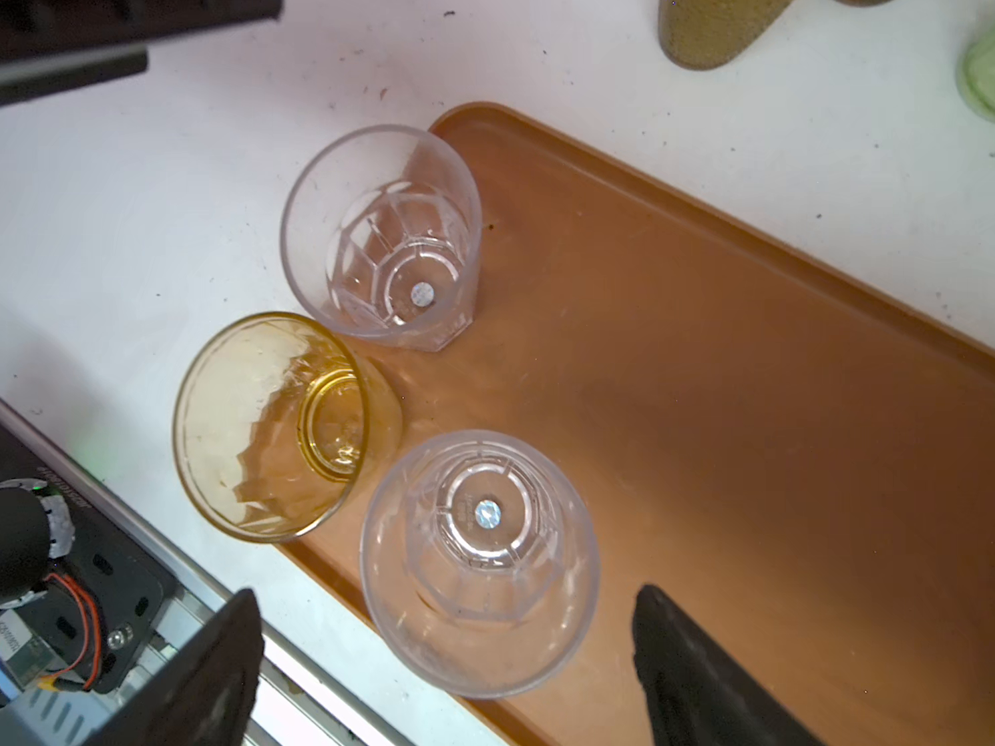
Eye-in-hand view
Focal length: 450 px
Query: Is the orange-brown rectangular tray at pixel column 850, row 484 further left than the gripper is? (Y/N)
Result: N.
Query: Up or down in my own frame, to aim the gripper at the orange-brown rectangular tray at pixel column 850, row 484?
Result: Down.
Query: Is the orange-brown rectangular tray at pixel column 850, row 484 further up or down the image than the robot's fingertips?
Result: Up.
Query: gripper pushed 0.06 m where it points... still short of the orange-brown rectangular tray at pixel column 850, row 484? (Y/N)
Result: Y.
